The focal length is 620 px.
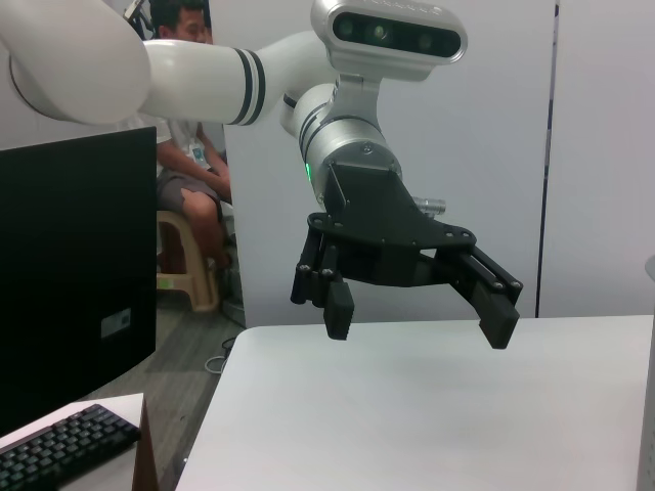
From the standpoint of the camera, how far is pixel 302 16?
2.334ft

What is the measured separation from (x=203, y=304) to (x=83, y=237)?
187.7cm

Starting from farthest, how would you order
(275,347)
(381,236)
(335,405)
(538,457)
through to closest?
1. (275,347)
2. (335,405)
3. (538,457)
4. (381,236)

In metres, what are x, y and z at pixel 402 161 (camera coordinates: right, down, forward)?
(0.085, -0.109, 0.763)

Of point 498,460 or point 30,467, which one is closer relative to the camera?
point 498,460

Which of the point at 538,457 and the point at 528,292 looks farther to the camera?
the point at 528,292

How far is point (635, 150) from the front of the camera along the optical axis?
73.5 cm

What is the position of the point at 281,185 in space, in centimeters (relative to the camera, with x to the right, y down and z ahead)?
(-6.5, -8.0, 78.0)

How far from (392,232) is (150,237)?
0.606 meters

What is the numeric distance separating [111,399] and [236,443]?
529 mm

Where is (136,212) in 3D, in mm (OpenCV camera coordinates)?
(-267, -50, 846)

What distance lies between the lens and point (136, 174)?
82.2 cm

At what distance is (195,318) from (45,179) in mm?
1929

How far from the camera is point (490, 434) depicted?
1.839 feet

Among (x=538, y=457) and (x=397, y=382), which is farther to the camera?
(x=397, y=382)

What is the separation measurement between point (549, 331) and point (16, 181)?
0.621 metres

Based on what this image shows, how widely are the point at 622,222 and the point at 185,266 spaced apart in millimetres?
2063

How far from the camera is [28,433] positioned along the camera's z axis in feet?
3.047

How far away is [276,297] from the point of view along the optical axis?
2.758 ft

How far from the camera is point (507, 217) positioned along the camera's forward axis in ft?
2.567

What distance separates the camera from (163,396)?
2049 millimetres

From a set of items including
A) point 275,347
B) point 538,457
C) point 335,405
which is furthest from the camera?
point 275,347

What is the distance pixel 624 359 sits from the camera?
669 millimetres
